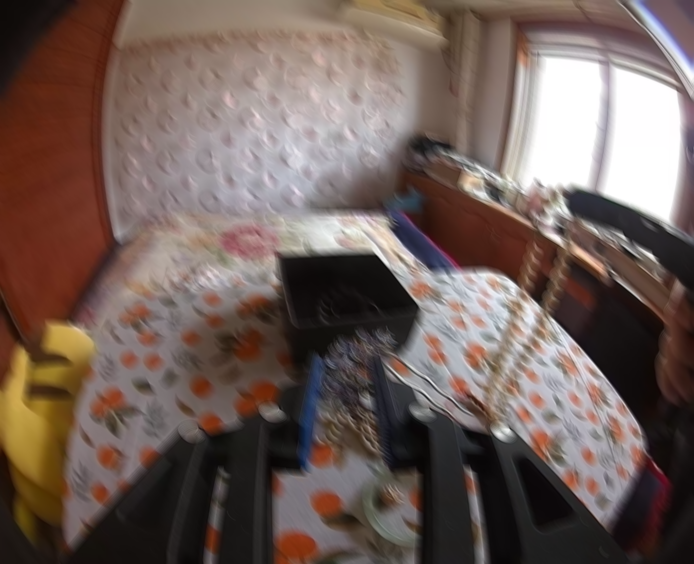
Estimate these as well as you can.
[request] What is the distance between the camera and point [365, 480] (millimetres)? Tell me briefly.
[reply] Looking through the camera, point [365, 480] is about 166 millimeters away.
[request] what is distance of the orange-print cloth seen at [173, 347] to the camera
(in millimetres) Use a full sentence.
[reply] The range from the camera to the orange-print cloth seen at [173, 347] is 243 millimeters.
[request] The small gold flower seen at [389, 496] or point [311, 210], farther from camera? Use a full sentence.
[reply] Comparing how far the small gold flower seen at [389, 496] and point [311, 210] are from the camera, the farther is point [311, 210].
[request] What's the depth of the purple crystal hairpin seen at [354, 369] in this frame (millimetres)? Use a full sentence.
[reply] The purple crystal hairpin seen at [354, 369] sits 124 millimeters from the camera.
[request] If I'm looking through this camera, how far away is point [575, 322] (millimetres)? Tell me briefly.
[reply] Along the camera's viewing axis, point [575, 322] is 1078 millimeters out.
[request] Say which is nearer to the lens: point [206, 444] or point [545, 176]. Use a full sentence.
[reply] Between point [206, 444] and point [545, 176], the lens is nearest to point [206, 444].
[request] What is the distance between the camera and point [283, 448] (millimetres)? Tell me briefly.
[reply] The image puts point [283, 448] at a depth of 67 millimeters.
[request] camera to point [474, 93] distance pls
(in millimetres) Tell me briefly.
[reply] The distance from the camera to point [474, 93] is 1541 millimeters.
